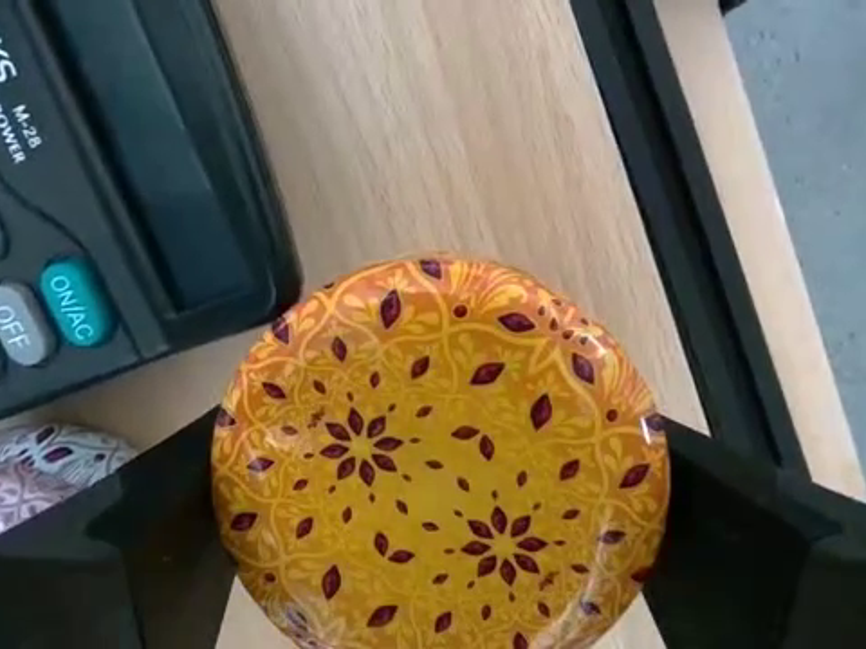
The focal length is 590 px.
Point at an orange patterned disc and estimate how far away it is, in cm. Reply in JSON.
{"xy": [441, 451], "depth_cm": 7.3}
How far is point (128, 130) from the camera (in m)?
0.100
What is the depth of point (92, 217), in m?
0.104
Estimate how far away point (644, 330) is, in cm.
14.2
